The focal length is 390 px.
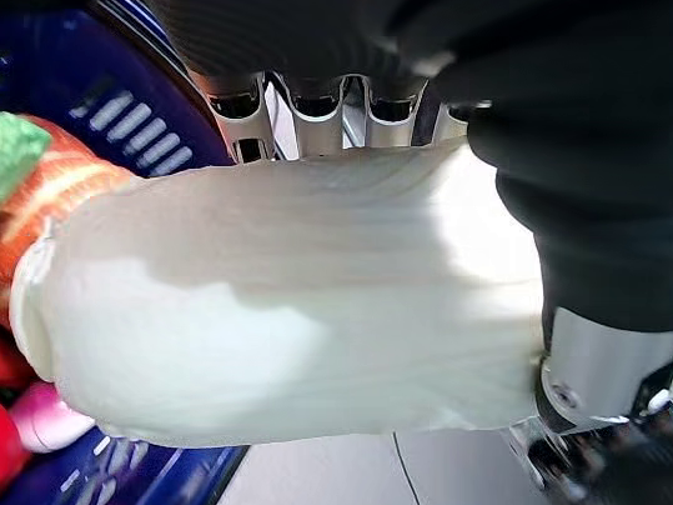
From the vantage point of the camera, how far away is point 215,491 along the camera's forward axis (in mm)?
231

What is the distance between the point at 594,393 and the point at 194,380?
0.10m

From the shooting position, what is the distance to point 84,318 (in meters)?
0.11

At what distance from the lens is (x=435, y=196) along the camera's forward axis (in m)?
0.11

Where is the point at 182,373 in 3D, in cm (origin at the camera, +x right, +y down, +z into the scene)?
(-3.9, 3.1, 10.1)

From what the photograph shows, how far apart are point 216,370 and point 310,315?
27mm

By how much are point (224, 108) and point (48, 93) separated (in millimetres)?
299

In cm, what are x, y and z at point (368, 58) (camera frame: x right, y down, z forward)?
(0.6, -3.3, 6.8)

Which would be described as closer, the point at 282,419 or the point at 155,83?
the point at 282,419

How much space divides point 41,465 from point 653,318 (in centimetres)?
37.8

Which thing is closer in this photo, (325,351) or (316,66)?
(316,66)

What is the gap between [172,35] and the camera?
0.246 ft

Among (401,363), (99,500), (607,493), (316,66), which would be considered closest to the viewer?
(316,66)

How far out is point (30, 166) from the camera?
24.5 centimetres

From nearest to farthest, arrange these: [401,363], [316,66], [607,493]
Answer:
[316,66]
[401,363]
[607,493]

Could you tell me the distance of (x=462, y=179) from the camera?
11.3cm

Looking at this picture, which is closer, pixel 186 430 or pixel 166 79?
pixel 186 430

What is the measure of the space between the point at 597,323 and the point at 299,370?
0.225ft

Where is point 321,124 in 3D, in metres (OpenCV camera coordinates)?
(-0.005, -0.041, 0.131)

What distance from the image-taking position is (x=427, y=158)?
0.12 m

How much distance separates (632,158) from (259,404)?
0.09 m

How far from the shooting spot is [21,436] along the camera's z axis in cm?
28.6

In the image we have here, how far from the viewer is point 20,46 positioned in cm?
29.3
